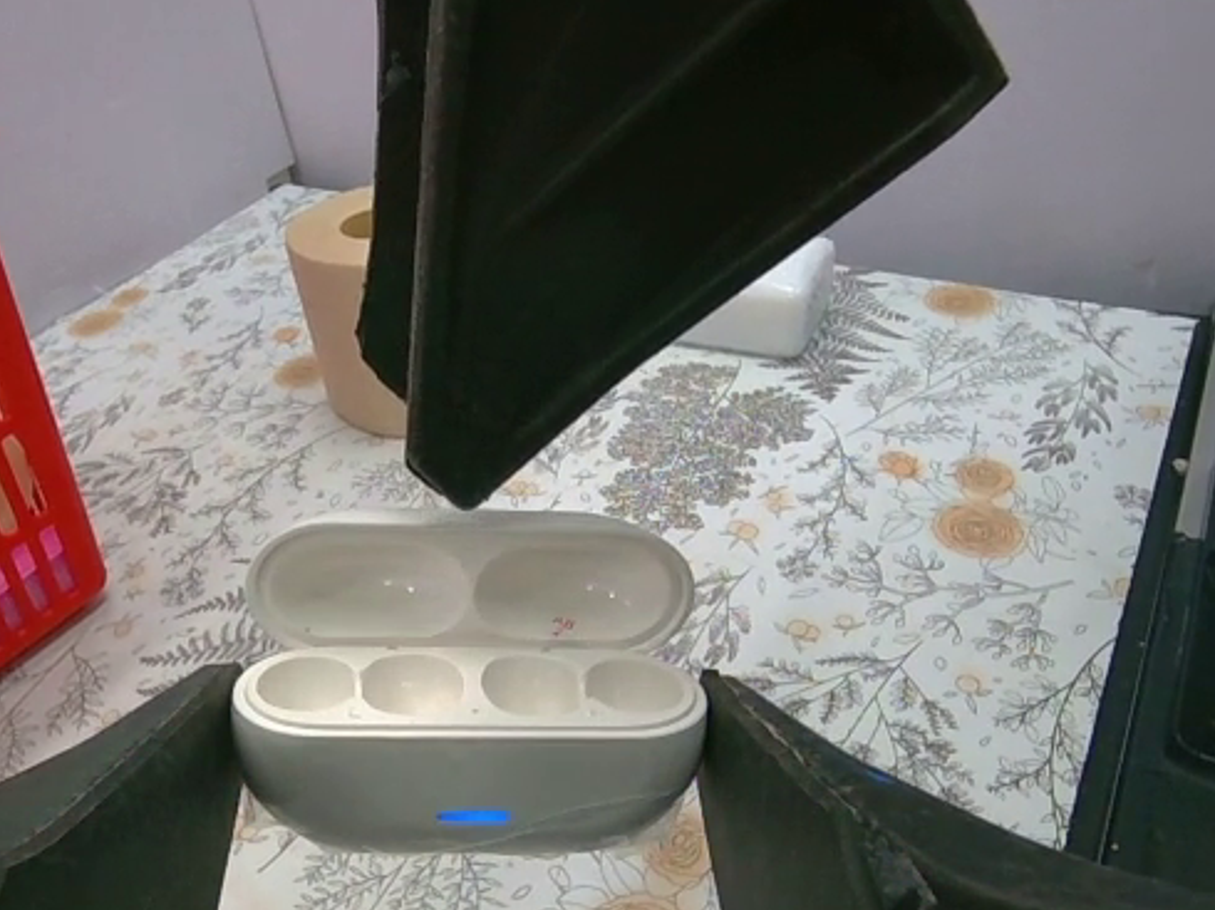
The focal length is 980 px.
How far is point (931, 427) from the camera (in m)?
0.508
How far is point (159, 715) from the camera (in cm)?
12.2
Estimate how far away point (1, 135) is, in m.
0.680
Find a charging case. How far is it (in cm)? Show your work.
Location: (464, 697)
Edge pixels: (239, 681), (695, 681)
Size in the image = 695 − 239 = 456 px
Real size ≈ 6.3 cm
Distance from the camera = focal length × real size / size in the image = 980 × 6.3 / 456 = 13.5 cm
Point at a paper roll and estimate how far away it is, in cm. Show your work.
Location: (328, 239)
Edge pixels: (326, 202), (362, 430)
Size in the image = √((362 − 326)² + (430 − 202)²) = 231 px
Real size ≈ 12.7 cm
Distance from the camera = focal length × real size / size in the image = 980 × 12.7 / 231 = 53.9 cm
